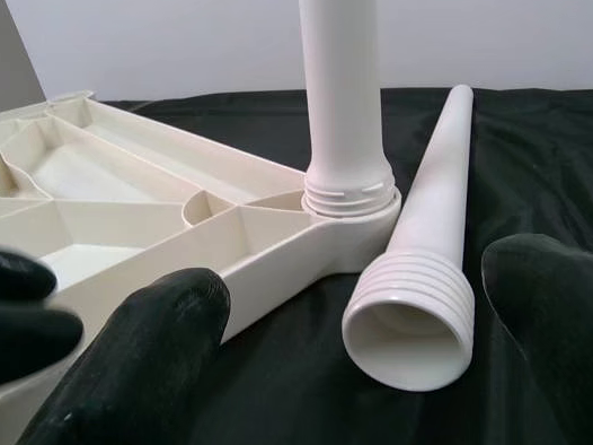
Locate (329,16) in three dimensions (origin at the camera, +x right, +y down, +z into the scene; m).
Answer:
(0.014, -0.088, 0.195)

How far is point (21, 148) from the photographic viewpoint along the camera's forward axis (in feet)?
1.497

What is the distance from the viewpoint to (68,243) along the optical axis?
1.004ft

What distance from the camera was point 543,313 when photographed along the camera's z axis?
0.075 meters

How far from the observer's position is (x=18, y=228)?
28.7 centimetres

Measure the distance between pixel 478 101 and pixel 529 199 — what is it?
0.226 m

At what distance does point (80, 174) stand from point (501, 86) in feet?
1.398

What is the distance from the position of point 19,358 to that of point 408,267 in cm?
12.8

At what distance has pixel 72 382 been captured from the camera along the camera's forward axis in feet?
0.208

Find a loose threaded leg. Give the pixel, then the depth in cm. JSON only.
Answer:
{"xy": [423, 258], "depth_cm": 17.9}

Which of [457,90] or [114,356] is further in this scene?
[457,90]

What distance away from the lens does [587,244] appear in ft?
0.820

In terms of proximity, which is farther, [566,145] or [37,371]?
[566,145]

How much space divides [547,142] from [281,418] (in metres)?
0.336

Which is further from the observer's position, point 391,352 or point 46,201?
point 46,201

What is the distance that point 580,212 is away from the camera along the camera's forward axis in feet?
0.920

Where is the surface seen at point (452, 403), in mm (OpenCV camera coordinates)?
(56, 65, 160)

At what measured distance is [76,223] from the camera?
300mm
